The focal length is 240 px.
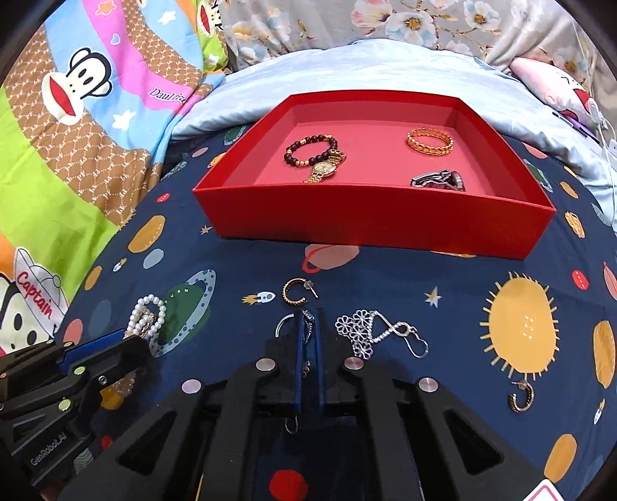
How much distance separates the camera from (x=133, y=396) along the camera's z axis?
110mm

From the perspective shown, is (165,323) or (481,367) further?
(165,323)

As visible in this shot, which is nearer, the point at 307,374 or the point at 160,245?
the point at 307,374

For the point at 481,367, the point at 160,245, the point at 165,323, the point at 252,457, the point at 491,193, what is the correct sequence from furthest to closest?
the point at 160,245
the point at 491,193
the point at 165,323
the point at 481,367
the point at 252,457

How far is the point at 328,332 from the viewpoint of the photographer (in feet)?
0.325

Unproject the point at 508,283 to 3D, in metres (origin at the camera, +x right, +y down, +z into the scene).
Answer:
(0.128, 0.015, 0.114)

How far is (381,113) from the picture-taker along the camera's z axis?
0.890ft

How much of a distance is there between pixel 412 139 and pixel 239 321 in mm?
245

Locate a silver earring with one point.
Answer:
[308,316]

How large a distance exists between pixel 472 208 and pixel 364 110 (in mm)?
244

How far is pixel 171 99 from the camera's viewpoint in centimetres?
39.6

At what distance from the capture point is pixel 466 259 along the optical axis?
0.131 metres

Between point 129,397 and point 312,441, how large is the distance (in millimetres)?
128

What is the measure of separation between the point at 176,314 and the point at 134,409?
0.079 metres

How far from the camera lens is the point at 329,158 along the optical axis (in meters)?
0.222

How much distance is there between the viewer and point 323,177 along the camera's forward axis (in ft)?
0.674

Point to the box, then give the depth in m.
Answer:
(370,220), 0.132 m

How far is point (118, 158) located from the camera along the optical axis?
0.305m

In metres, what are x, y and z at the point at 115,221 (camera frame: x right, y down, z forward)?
(-0.315, -0.062, 0.288)
